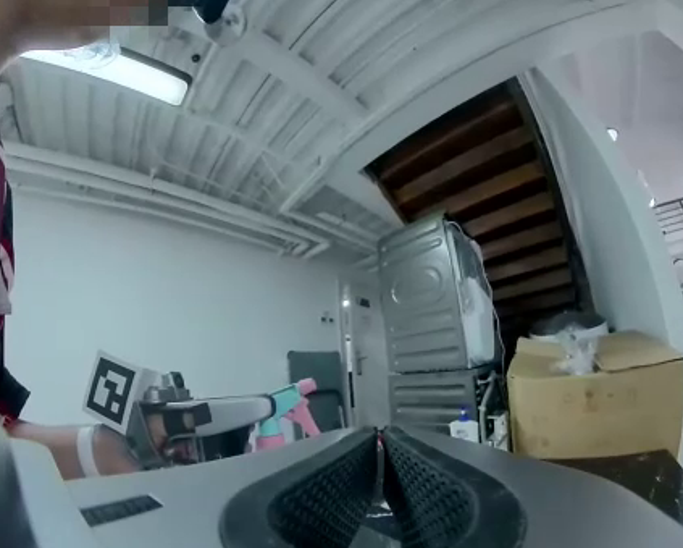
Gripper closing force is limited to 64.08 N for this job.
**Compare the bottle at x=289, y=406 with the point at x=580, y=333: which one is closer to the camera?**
The bottle at x=289, y=406

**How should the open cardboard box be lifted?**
Support it from underneath

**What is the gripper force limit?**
64.08 N

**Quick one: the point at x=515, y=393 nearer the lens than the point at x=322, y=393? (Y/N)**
Y

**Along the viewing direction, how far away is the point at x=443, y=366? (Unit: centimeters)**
About 105.7 cm

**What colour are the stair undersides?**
Brown

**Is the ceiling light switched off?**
No

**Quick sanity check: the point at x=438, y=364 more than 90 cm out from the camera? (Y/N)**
Y

